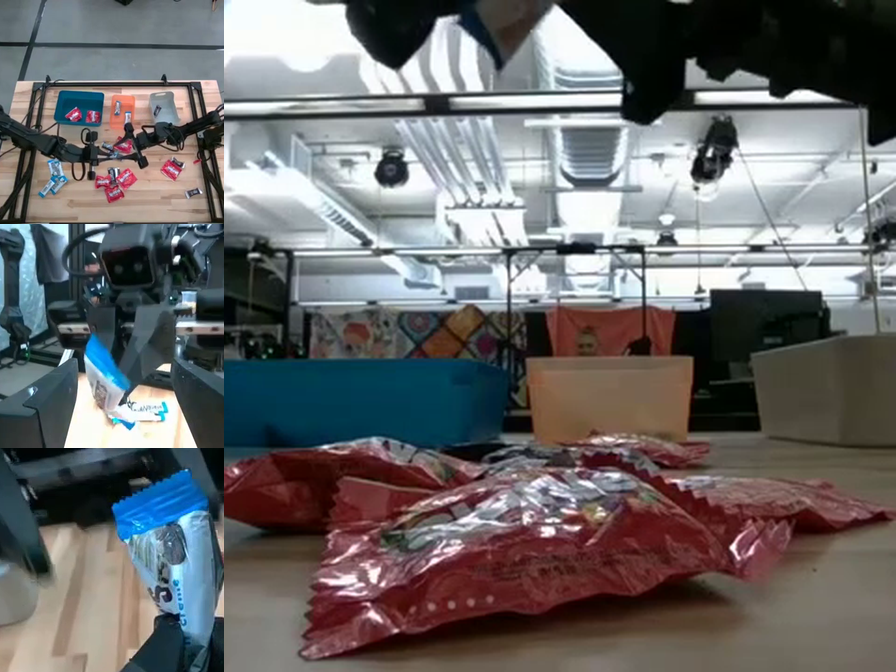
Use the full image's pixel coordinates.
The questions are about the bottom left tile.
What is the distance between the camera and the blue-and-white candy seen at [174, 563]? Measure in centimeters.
9.9 centimeters
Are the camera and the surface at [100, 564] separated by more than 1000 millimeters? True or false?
False
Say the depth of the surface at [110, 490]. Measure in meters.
0.175 meters
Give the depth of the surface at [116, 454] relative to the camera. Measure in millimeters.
162 millimeters
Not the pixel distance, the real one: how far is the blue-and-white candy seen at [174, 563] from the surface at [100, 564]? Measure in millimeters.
406 millimeters
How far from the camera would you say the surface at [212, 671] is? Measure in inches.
3.6 inches
